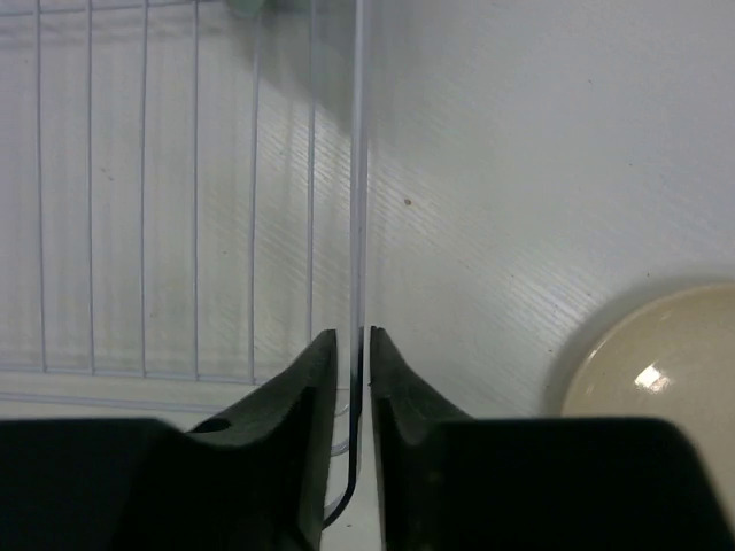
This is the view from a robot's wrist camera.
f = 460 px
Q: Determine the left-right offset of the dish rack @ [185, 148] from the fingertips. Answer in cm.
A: Something like 9.5 cm left.
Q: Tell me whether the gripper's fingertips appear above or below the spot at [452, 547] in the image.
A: The gripper's fingertips appear above the spot at [452, 547] in the image.
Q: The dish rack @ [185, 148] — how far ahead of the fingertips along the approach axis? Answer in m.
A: Looks like 0.133 m.
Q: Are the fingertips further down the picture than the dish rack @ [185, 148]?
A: Yes.
